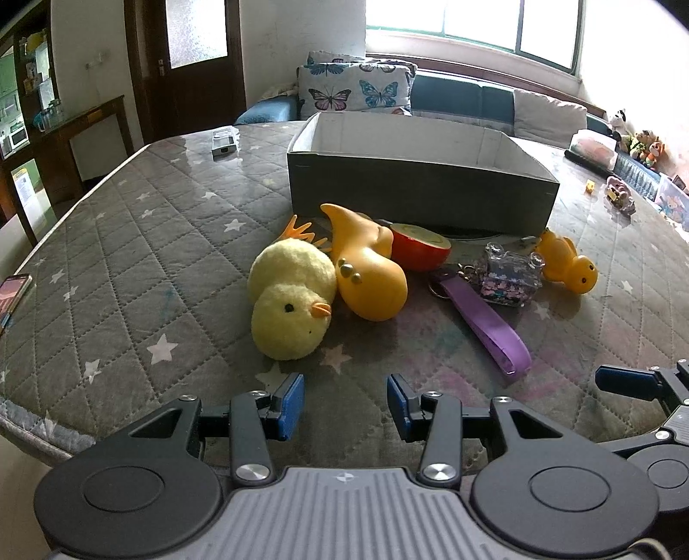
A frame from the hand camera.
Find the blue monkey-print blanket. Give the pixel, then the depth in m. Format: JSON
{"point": null, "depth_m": null}

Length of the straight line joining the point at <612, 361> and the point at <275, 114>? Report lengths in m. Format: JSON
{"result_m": 1.397}

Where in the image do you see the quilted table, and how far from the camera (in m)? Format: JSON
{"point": [128, 241], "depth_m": 0.291}

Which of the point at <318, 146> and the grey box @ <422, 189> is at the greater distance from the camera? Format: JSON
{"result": "point at <318, 146>"}

